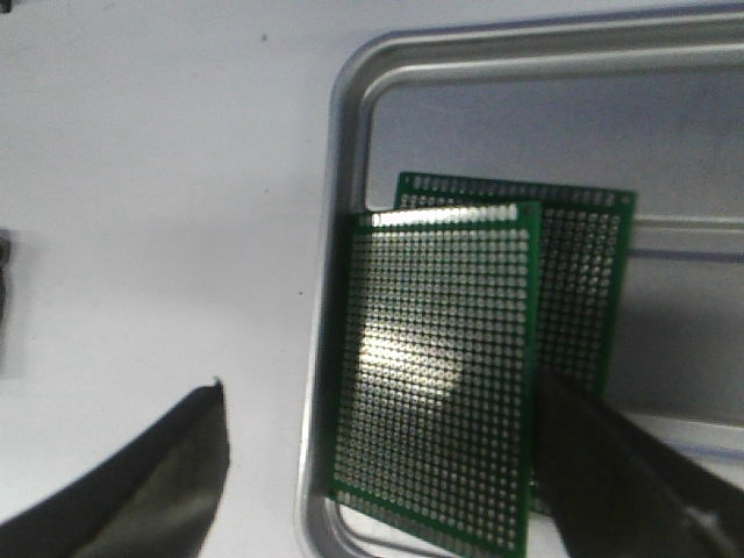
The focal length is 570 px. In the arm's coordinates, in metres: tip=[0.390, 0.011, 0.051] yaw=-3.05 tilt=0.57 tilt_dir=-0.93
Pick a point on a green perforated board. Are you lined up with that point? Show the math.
Green perforated board: pixel (473, 291)
Where the gripper would land: (432, 399)
Error right in the image ≈ 0.016 m
Error up in the image ≈ 0.028 m
Image right, in the arm's axes = (cos(yaw), sin(yaw)) = (cos(-3.05), sin(-3.05)) = (-0.996, -0.091)
Image up, in the arm's axes = (-sin(yaw), cos(yaw)) = (0.091, -0.996)
Move = error right × image right + error up × image up = 0.016 × (-0.996, -0.091) + 0.028 × (0.091, -0.996) = (-0.013, -0.029) m
Goal = tip + move = (0.390, 0.011) + (-0.013, -0.029) = (0.377, -0.018) m
Length of the move = √((-0.013)² + (-0.029)²) = 0.032 m
Lined up (within 0.02 m)? 0.032 ≥ 0.02, so no
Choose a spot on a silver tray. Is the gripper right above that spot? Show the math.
Silver tray: pixel (623, 101)
Where the gripper would land: (432, 399)
Error right in the image ≈ 0.053 m
Error up in the image ≈ 0.074 m
Image right, in the arm's axes = (cos(yaw), sin(yaw)) = (cos(-3.05), sin(-3.05)) = (-0.996, -0.091)
Image up, in the arm's axes = (-sin(yaw), cos(yaw)) = (0.091, -0.996)
Move = error right × image right + error up × image up = 0.053 × (-0.996, -0.091) + 0.074 × (0.091, -0.996) = (-0.046, -0.079) m
Goal = tip + move = (0.390, 0.011) + (-0.046, -0.079) = (0.344, -0.068) m
Length of the move = √((-0.046)² + (-0.079)²) = 0.091 m
Lined up (within 0.02 m)? 0.091 ≥ 0.02, so no
